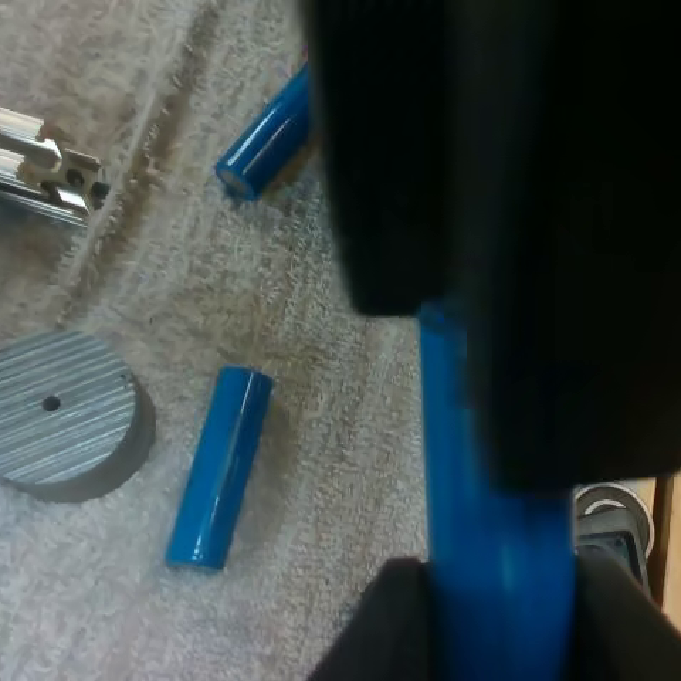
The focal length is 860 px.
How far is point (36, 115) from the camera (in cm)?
33.0
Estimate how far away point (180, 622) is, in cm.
27.2
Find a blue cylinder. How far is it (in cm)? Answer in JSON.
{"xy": [224, 454], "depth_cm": 27.8}
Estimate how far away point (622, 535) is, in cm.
28.2
